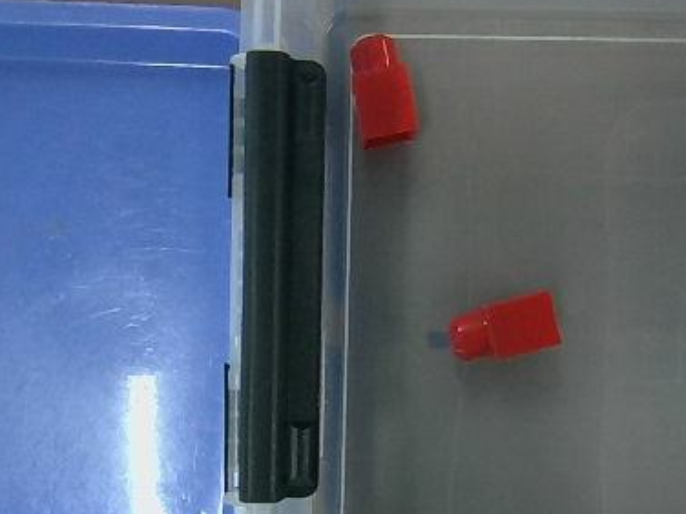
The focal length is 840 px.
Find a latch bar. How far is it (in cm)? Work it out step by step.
Location: (272, 279)
Edge pixels: (278, 499), (285, 56)
Apparent span = √((285 − 278)² + (499 − 56)²) = 443 px
Actual span ≈ 17.6 cm
Depth = focal length × actual span ÷ apparent span = 840 × 17.6 ÷ 443 = 33.4 cm
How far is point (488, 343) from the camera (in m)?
0.47
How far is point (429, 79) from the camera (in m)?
0.50
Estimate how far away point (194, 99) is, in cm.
50.5
